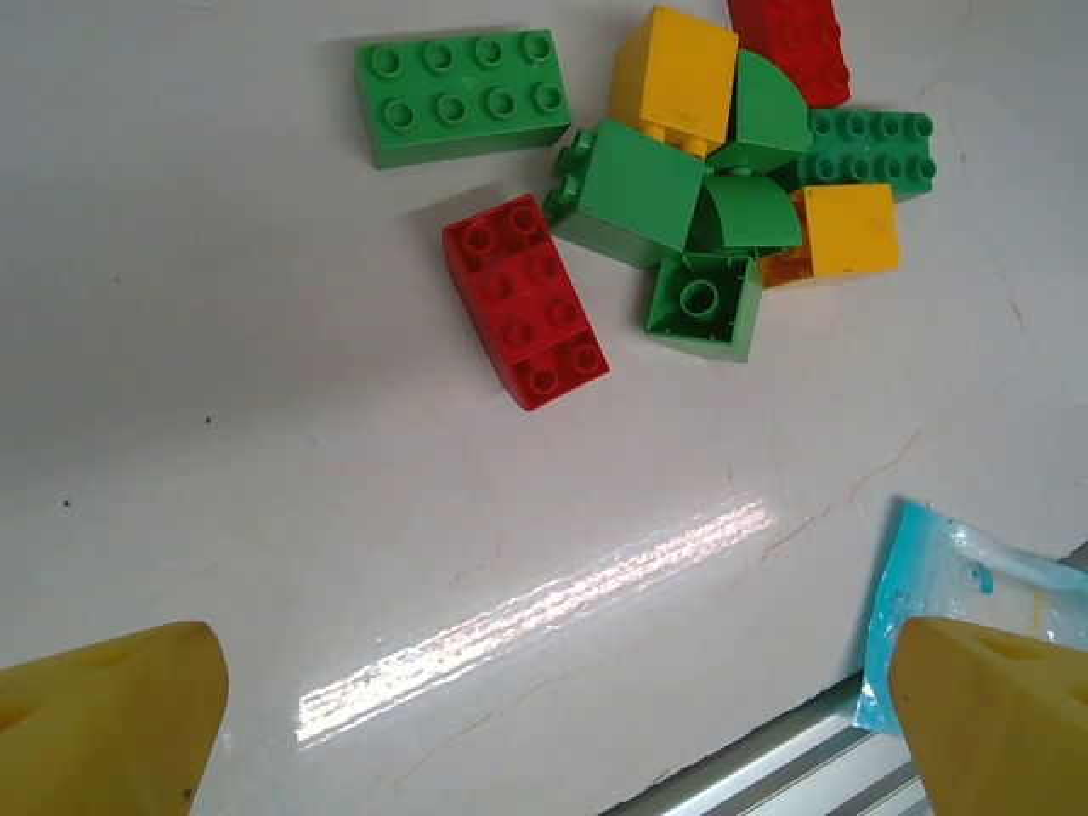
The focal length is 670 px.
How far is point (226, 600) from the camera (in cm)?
20.5
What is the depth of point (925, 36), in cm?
28.6
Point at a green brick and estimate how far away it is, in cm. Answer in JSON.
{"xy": [463, 96], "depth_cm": 20.5}
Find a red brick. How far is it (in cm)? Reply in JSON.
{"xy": [526, 300], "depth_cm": 21.1}
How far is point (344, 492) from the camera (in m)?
0.215
